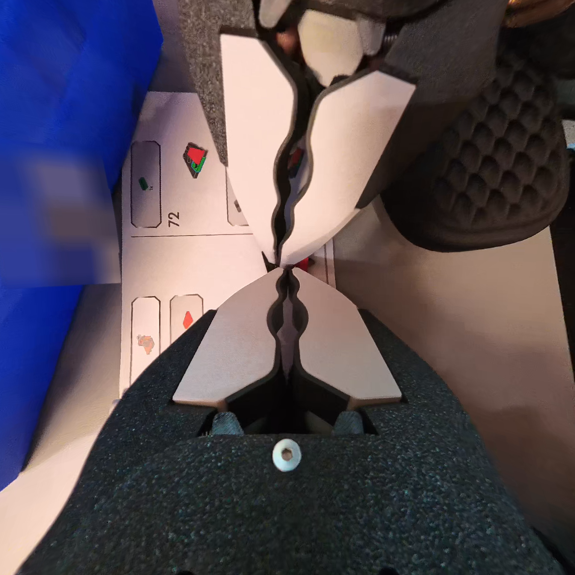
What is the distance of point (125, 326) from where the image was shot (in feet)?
0.453

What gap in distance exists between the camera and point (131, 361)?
0.449 ft

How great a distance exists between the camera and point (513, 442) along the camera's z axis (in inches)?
6.09

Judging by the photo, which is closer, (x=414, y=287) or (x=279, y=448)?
(x=279, y=448)

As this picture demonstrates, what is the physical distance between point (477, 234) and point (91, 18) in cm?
21.9

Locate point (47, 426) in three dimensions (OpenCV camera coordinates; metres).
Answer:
(-0.130, 0.075, 0.130)

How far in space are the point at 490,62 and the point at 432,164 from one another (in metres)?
0.091

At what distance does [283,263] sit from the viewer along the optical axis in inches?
5.32

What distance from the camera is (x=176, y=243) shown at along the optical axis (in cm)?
14.5

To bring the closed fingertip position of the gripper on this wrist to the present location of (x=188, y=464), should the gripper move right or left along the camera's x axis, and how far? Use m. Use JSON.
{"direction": "left", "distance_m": 0.020}

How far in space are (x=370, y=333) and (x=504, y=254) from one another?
15.1cm

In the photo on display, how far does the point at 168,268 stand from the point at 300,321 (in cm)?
9.1

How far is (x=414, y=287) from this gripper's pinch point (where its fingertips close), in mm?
85

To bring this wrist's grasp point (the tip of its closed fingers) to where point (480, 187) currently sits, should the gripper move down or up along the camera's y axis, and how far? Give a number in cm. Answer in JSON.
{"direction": "up", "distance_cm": 5.3}

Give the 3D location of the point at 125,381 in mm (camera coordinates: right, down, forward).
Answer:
(-91, 53, 135)

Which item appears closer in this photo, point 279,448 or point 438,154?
point 279,448

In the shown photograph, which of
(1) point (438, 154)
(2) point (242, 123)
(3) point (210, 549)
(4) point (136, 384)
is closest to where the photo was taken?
(3) point (210, 549)

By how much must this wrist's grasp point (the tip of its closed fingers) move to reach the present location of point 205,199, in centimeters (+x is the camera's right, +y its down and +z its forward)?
(-5.0, -4.6, 0.5)

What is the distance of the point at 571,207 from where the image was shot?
17.6 centimetres

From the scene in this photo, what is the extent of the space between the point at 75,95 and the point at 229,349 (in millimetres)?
124

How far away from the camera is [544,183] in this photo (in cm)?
15.2

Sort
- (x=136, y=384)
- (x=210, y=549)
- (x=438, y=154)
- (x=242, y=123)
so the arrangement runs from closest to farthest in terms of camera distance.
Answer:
(x=210, y=549), (x=136, y=384), (x=242, y=123), (x=438, y=154)

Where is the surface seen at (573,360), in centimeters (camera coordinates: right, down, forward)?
(19.4, 5.0, 16.4)

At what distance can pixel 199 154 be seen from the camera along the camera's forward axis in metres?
0.151

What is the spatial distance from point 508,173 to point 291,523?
0.209 metres

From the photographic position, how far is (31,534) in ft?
0.410

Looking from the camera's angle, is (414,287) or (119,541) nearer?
(119,541)
